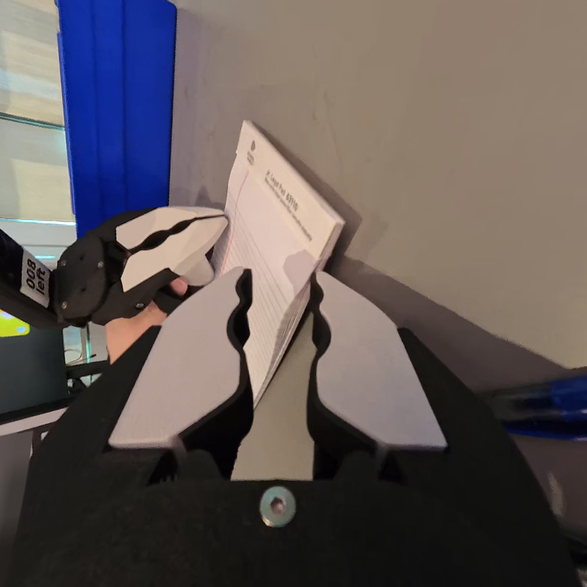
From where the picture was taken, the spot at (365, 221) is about 135 mm away.
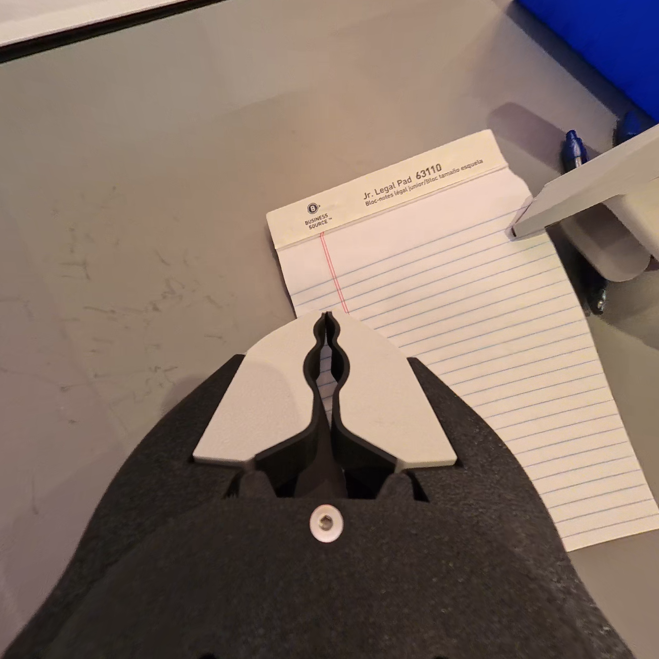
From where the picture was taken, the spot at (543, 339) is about 152 mm away.
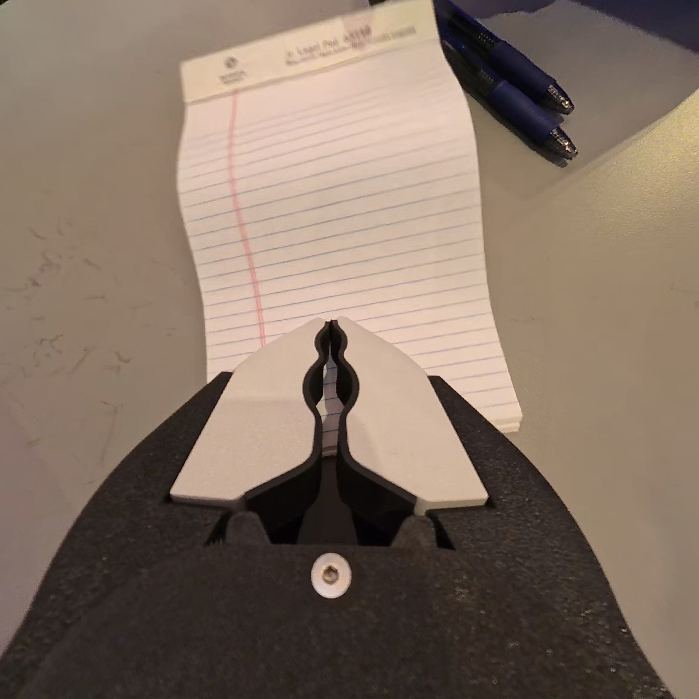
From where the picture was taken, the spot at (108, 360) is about 150 mm away.
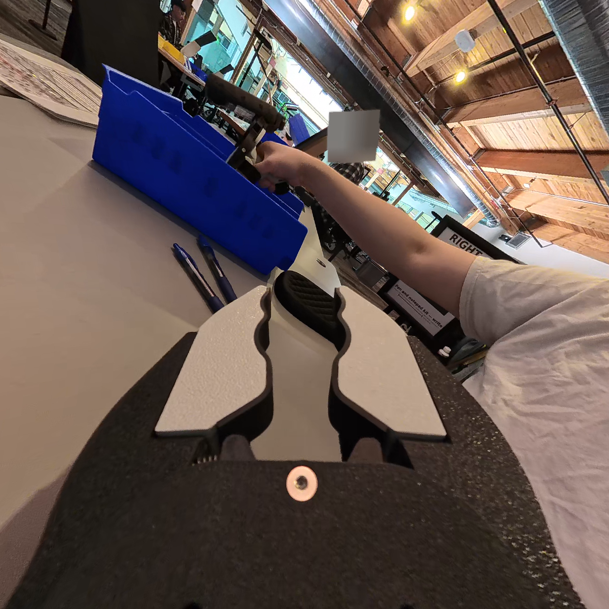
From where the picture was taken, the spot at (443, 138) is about 4996 mm away.
